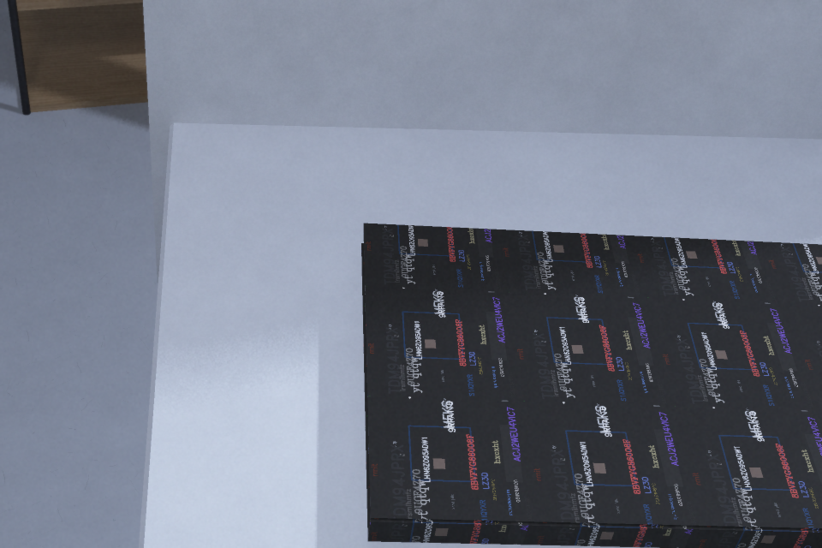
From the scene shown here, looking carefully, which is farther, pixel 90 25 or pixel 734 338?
pixel 90 25

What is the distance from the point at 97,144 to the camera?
170.8 centimetres

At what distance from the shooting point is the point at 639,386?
51.6cm

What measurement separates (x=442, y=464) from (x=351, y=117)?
0.225 m

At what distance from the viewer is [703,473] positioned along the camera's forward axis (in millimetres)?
487

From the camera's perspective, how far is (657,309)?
550 millimetres

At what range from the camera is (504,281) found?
0.553m

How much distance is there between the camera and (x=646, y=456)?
0.490 m

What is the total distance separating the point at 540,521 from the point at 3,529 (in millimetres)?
932

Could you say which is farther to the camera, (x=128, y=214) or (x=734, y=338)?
(x=128, y=214)

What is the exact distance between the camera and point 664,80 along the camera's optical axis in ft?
2.102

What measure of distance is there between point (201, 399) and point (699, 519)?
0.647 ft

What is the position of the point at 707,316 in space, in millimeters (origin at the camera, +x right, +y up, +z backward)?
(128, -18, -550)

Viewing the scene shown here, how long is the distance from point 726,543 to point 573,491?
61 millimetres

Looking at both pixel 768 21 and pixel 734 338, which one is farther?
pixel 768 21

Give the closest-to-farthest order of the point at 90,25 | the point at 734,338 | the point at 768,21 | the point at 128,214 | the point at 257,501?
the point at 257,501, the point at 734,338, the point at 768,21, the point at 128,214, the point at 90,25

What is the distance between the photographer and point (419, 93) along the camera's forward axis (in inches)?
24.92

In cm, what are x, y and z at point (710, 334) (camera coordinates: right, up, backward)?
(12.7, -2.6, -54.2)

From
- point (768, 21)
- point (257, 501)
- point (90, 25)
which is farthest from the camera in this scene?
point (90, 25)

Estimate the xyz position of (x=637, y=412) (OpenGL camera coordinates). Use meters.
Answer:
(0.090, -0.055, -0.506)

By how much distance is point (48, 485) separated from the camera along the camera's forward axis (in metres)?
1.304

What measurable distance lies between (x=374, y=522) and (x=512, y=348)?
0.343 ft

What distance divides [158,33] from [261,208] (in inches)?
3.75
